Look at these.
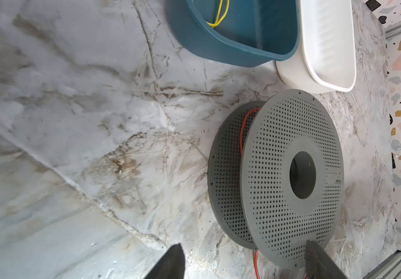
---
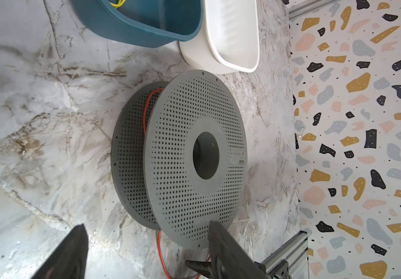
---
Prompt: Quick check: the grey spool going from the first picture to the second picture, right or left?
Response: Left.

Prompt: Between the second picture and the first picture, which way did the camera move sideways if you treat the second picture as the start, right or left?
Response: Left.

